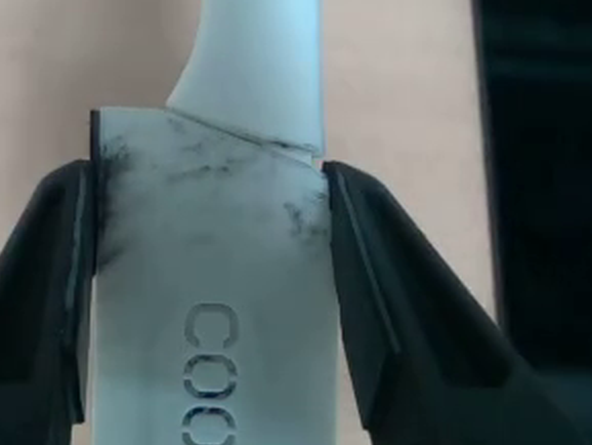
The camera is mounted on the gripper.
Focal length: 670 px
closest to cam between point 37,146 and point 541,173? Return JSON.
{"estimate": "point 37,146"}
closest to cam between point 109,35 and point 578,128? Return JSON.
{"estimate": "point 109,35"}
closest to cam between point 72,3 and point 584,181? Return JSON.
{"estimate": "point 72,3"}
I'd like the distance from the camera to point 588,333. [mm] Return JSON.
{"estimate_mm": 299}
